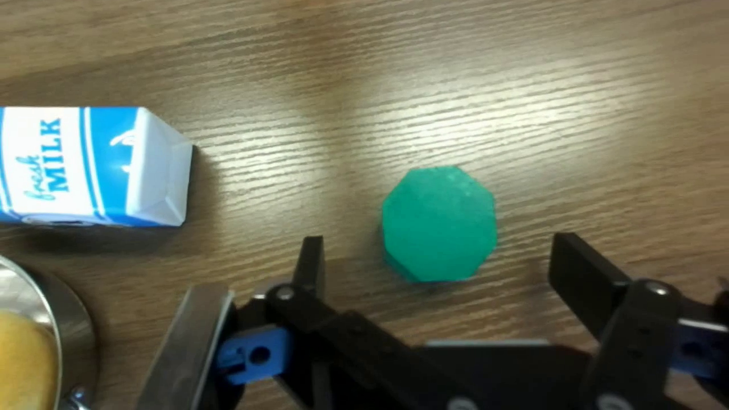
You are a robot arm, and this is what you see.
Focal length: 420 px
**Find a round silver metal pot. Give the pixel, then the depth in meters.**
<76, 332>, 0.157 m

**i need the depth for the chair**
The camera can't see the chair from here.

